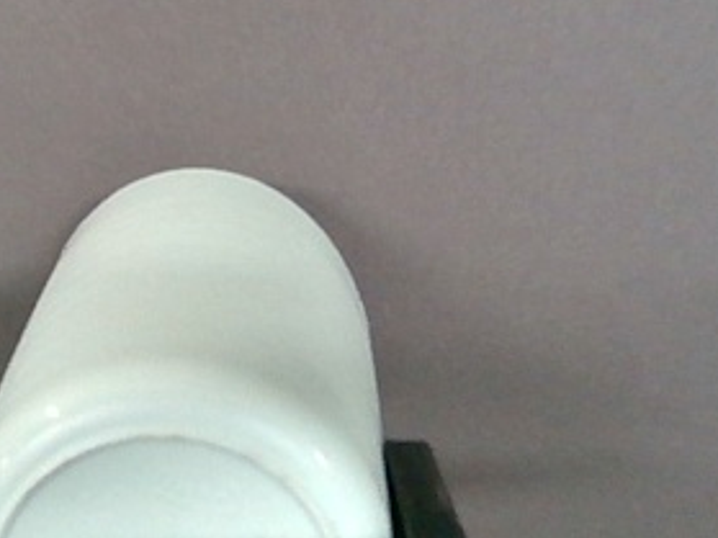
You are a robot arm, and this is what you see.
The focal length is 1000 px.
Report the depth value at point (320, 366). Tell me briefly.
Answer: 14 cm or so.
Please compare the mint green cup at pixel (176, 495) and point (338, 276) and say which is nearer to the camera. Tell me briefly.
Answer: It's the mint green cup at pixel (176, 495).
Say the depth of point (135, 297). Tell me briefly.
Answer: Roughly 15 cm.
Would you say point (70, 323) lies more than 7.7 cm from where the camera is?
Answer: yes
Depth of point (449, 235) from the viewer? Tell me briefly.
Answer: The camera is 22 cm from point (449, 235).
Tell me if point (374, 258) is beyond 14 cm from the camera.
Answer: yes
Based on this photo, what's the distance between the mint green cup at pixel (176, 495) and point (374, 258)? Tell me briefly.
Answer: roughly 10 cm
